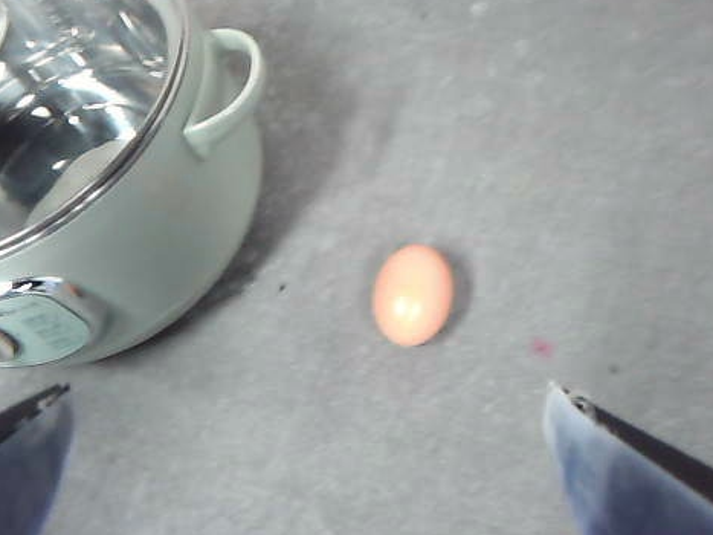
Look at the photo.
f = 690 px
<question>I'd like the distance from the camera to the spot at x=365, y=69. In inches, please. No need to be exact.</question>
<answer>20 in</answer>
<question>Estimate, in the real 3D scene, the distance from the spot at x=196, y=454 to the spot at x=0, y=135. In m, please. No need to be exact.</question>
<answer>0.26 m</answer>
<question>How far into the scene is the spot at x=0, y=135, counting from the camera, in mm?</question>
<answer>471 mm</answer>
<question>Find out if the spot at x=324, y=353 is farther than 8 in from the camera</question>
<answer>yes</answer>
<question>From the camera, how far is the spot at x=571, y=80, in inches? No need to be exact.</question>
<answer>18 in</answer>
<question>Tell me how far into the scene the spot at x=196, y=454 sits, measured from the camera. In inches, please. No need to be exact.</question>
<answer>15 in</answer>
